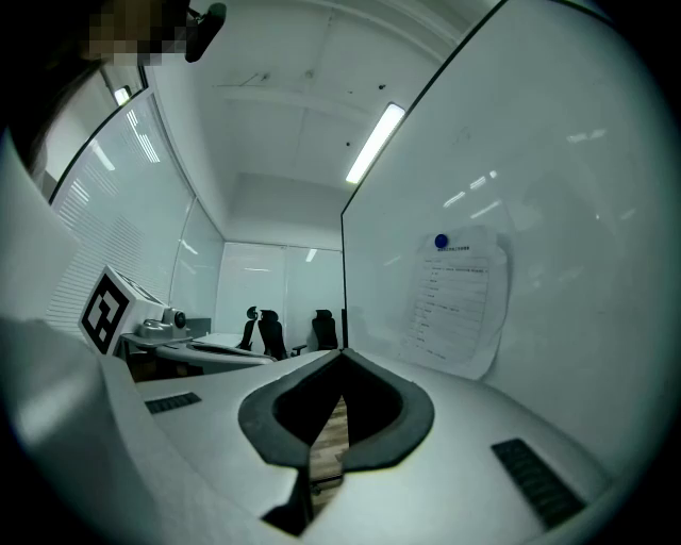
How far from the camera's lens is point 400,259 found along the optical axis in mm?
440

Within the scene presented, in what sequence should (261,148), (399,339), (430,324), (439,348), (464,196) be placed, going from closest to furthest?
(464,196) < (439,348) < (430,324) < (399,339) < (261,148)

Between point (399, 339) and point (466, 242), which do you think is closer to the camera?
point (466, 242)

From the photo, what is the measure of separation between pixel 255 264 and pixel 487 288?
3.02 m

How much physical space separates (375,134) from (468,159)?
176.4 centimetres

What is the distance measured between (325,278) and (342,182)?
6.610ft

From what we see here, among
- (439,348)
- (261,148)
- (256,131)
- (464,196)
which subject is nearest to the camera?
(464,196)

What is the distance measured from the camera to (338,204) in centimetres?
330.9

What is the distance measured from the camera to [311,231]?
9.923 feet

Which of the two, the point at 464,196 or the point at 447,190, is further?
the point at 447,190

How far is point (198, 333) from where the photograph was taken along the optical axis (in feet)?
5.24

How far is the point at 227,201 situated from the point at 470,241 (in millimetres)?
3236

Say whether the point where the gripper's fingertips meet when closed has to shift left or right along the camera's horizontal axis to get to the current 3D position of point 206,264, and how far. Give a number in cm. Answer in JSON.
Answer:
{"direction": "left", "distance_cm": 194.7}

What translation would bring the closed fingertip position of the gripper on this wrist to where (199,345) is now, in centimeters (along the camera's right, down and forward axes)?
(-14.7, 2.7, 2.4)

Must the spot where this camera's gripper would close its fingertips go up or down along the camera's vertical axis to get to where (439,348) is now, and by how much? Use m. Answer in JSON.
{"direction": "down", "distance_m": 0.107}

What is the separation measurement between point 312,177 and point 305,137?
2.862 feet

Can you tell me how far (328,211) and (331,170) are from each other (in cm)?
80.7

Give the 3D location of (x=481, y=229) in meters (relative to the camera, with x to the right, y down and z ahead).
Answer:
(0.245, -0.073, 0.225)

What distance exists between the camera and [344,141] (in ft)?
7.17

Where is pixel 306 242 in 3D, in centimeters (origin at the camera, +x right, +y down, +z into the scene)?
(-66.0, -54.9, 296.8)

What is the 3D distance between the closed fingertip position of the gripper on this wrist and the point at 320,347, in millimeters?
2818

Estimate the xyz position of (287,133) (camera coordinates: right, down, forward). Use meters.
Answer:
(-0.838, -2.135, 1.970)

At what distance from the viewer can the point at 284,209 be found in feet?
9.59

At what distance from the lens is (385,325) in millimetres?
484

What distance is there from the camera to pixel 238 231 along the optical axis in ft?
8.51

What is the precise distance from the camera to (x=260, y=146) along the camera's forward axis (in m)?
2.10

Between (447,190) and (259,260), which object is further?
(259,260)
